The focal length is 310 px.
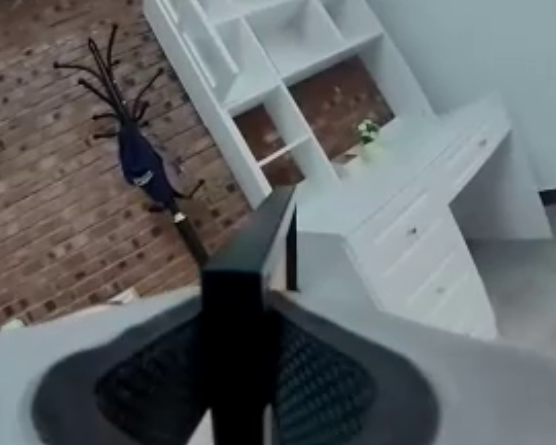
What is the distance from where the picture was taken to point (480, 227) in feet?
5.62

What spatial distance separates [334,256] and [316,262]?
0.17 m

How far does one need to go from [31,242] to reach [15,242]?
78 millimetres

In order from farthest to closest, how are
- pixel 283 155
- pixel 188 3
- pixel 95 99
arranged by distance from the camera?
pixel 283 155 → pixel 95 99 → pixel 188 3

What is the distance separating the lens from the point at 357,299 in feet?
3.33

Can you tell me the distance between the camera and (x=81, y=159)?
1.18 meters

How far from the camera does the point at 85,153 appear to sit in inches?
46.69

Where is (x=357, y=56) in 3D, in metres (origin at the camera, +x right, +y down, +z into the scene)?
(0.513, -0.985, 1.713)

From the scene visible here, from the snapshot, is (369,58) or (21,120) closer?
(21,120)

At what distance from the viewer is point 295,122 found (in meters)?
1.27

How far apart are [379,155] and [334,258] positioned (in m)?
0.71

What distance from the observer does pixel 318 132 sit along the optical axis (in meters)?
1.61

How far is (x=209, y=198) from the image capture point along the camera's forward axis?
140.1 cm

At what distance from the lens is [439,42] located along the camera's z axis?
57.43 inches

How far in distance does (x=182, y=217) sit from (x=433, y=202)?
86.4cm

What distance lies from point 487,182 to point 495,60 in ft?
2.04

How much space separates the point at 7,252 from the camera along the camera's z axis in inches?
42.49

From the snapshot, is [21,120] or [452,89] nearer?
[21,120]

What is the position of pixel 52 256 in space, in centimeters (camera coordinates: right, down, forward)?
(-94.6, 19.1, 115.6)

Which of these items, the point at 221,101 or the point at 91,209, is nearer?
the point at 221,101

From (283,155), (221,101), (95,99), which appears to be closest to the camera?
(221,101)

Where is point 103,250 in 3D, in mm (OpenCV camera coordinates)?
(-735, 147, 1236)

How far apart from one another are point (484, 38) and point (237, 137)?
1.35 meters
